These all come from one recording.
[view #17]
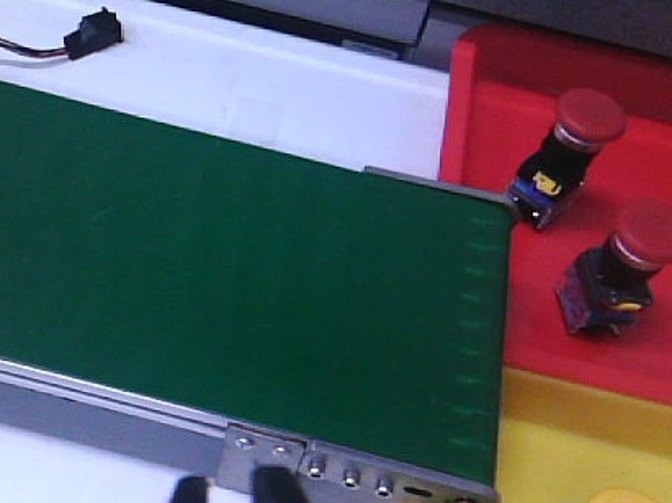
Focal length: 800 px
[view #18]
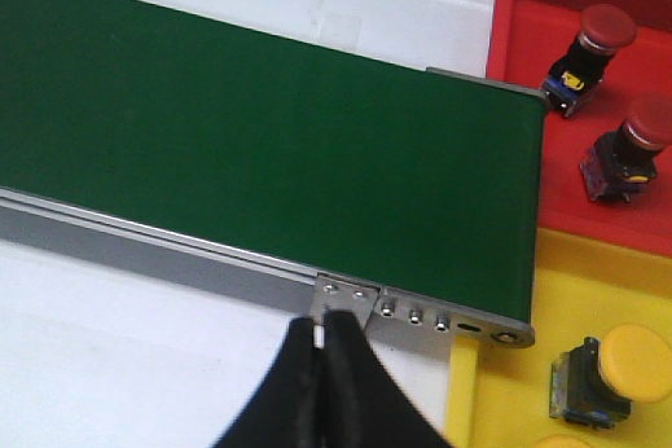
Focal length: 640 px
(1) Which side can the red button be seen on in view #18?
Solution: right
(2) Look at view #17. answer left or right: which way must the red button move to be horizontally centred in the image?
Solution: left
